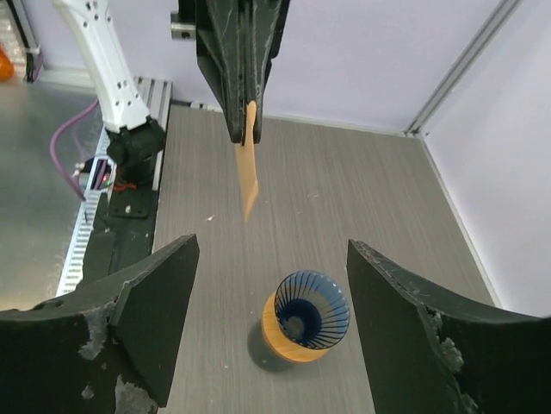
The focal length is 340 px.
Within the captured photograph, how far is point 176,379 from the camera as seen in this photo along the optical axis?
1.603 feet

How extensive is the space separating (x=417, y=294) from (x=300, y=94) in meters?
0.89

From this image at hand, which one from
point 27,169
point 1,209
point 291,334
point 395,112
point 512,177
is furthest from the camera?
point 395,112

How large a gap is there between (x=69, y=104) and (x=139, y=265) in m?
0.78

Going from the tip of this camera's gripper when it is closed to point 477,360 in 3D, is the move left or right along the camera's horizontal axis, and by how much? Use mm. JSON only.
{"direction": "right", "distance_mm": 36}

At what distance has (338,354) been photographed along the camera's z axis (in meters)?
0.56

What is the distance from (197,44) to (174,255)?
0.529 feet

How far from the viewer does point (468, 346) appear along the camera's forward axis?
0.06 metres

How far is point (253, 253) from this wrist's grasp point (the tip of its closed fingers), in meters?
0.49

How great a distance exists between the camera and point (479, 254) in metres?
0.77

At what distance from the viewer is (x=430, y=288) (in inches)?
3.58

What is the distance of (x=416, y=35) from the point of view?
0.80 metres

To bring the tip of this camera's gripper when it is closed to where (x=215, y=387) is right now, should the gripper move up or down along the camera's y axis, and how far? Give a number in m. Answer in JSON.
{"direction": "down", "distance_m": 0.249}

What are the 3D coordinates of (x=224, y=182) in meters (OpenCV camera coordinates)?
(-0.111, -0.051, 0.713)

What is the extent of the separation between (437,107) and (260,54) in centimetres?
91.4

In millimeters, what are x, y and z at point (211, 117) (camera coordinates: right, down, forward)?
(-158, -215, 815)

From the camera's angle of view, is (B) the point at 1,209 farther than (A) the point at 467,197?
No

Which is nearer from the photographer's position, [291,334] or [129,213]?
[291,334]

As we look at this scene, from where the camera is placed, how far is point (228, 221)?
2.171ft

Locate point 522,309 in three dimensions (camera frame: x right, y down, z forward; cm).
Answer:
(50.8, 21.2, 69.0)

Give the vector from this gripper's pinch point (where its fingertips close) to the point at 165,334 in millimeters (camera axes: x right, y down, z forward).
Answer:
(-34, 25, -37)

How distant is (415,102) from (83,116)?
0.86 metres

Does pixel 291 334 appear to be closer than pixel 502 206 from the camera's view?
Yes

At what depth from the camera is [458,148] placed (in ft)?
2.90

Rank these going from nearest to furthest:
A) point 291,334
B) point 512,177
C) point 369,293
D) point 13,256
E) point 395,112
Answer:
point 369,293, point 291,334, point 13,256, point 512,177, point 395,112

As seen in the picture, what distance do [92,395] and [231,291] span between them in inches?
20.62

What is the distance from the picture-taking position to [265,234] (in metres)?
0.67
